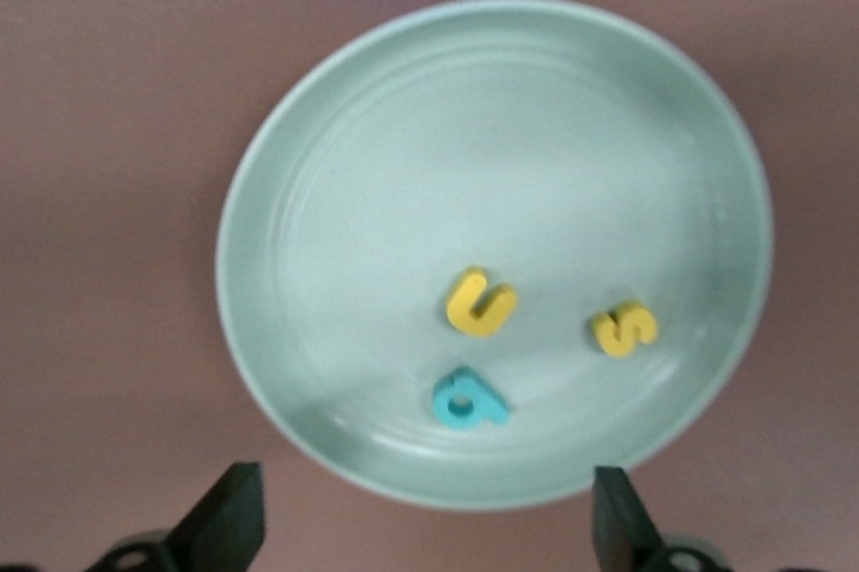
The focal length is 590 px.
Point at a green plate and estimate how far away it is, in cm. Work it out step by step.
Pixel: (363, 131)
Edge pixels: (238, 369), (748, 136)
Span in pixels = sqrt((748 - 238)^2 + (369 - 136)^2) = 561 px
Actual span: about 19.6 cm
Distance from the camera = focal length * actual span / span in pixels = 590 * 19.6 / 561 = 20.6 cm
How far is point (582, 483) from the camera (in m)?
0.248
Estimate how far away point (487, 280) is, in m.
0.229
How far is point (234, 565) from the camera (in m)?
0.132
